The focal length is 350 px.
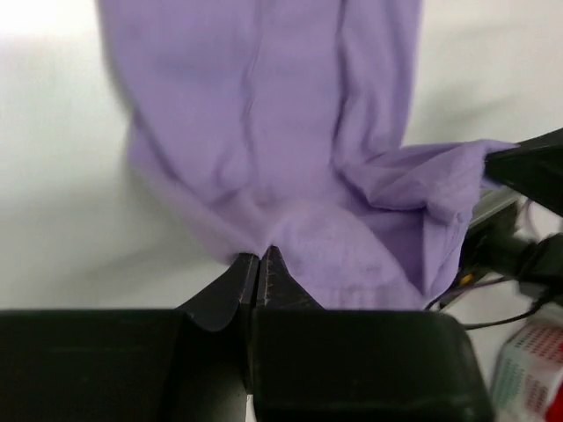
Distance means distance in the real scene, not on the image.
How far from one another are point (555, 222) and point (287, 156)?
2.084 feet

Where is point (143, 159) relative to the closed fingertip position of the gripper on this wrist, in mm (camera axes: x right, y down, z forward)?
(-75, -50, 62)

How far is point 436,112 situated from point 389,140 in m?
0.085

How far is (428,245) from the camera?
0.770 feet

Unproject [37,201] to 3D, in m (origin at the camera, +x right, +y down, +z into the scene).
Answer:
(-0.131, -0.007, 0.189)

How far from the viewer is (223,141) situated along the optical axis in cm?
23.7

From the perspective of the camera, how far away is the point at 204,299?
0.284 ft

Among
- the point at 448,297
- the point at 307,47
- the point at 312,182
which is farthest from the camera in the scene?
the point at 448,297

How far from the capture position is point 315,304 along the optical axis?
8.3 centimetres

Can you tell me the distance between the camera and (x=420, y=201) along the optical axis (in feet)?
0.781

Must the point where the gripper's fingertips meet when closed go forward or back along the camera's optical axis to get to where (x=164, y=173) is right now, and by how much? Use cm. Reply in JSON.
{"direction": "forward", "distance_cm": 7.1}

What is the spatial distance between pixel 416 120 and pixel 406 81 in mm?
51

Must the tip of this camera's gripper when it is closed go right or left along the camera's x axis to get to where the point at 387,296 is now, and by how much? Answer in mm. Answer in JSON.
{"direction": "right", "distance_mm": 82}

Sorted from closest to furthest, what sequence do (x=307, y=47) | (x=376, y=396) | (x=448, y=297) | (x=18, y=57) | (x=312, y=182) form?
1. (x=376, y=396)
2. (x=18, y=57)
3. (x=307, y=47)
4. (x=312, y=182)
5. (x=448, y=297)

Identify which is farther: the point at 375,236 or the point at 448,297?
the point at 448,297

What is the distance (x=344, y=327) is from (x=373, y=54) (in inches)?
11.61

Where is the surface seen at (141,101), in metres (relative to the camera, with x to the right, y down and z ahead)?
(-0.077, -0.065, 0.198)

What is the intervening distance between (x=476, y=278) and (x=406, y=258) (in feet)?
1.104

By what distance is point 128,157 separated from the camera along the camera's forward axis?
0.207 m

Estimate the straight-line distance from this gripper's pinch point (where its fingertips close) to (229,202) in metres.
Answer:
0.100

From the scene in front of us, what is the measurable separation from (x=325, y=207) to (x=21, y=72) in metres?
0.202

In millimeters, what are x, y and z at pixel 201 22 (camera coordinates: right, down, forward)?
(-43, -114, 203)

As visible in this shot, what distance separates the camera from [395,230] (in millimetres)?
259

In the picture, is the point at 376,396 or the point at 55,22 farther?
the point at 55,22

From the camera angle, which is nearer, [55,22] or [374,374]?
[374,374]

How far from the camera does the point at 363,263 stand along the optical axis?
234mm

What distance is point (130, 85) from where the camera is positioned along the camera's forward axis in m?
0.192
